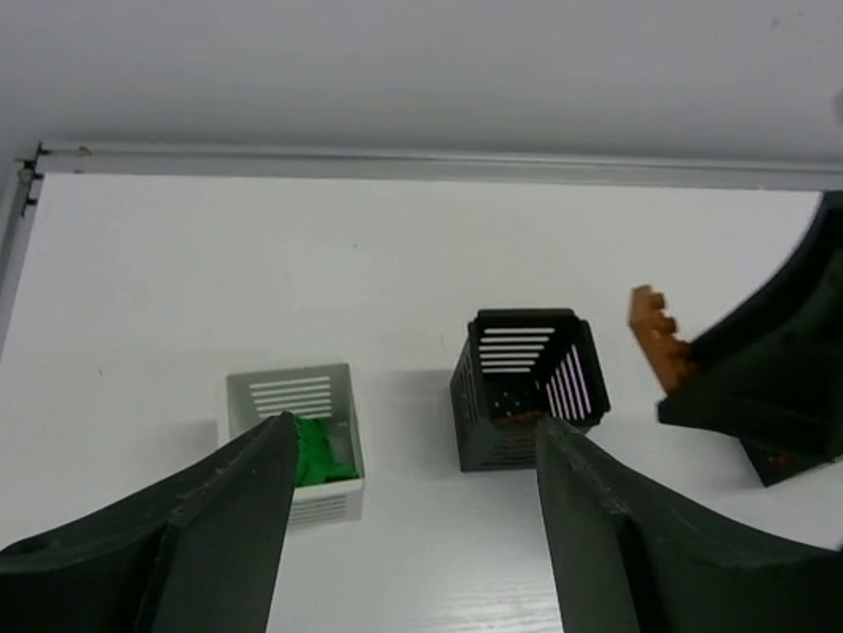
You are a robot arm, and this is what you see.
(1) open gripper how much for the orange-brown lego? Use a full sentence.
Solution: The physical width of the orange-brown lego comes out to 2.1 centimeters.
(2) Find the distance between the black bin and the camera. Use a full sentence.
Solution: From the viewpoint of this photo, the black bin is 48.7 centimeters away.
(3) Actual length of the orange-brown lego, please. Use a full sentence.
Solution: The overall length of the orange-brown lego works out to 5.2 centimeters.
(4) Okay, the orange-brown lego versus the white container: which one's closer to the camera? Use a full sentence.
Solution: Between the white container and the orange-brown lego, the nearer to the camera turns out to be the orange-brown lego.
